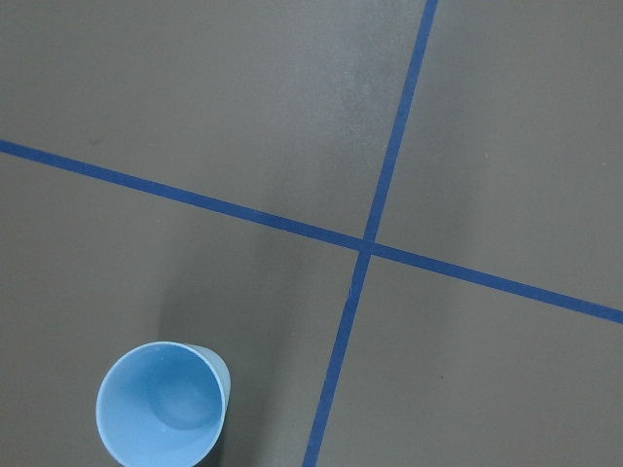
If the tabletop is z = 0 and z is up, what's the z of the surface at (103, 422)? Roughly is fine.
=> 80mm
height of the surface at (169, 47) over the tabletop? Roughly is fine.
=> 0mm
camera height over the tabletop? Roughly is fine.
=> 369mm
